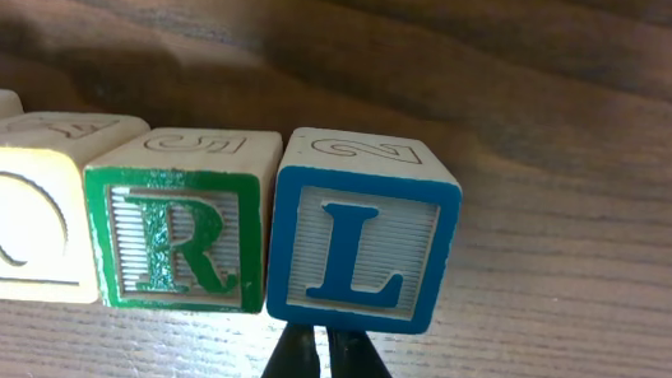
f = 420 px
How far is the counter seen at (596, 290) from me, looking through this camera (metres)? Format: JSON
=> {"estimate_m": 0.109}
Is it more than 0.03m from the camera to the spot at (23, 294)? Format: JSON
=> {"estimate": true}
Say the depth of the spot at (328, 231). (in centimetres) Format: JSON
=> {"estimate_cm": 6.8}
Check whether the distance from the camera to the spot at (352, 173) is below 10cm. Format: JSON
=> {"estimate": true}
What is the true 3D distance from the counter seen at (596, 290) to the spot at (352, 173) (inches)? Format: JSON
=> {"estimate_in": 3.2}
